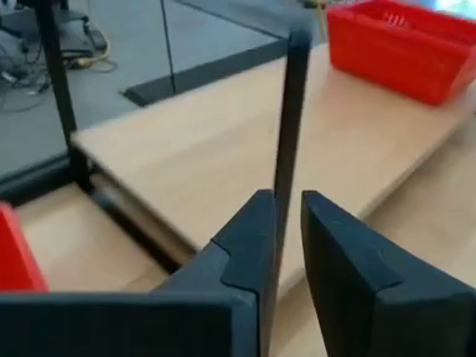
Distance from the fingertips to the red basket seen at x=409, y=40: 31 centimeters.
